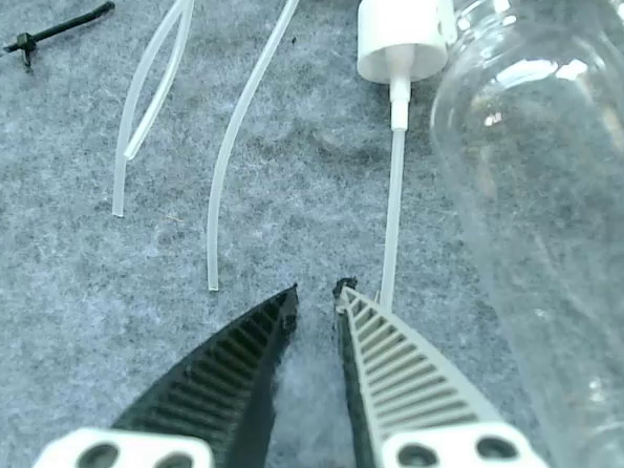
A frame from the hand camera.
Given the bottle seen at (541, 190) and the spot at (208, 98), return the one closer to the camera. bottle seen at (541, 190)
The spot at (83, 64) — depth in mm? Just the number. 159
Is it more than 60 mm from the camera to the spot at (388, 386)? Yep
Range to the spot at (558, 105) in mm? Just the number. 118
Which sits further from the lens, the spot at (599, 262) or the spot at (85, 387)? spot at (85, 387)
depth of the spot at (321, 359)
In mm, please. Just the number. 136
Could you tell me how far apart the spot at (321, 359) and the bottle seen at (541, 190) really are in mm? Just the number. 75
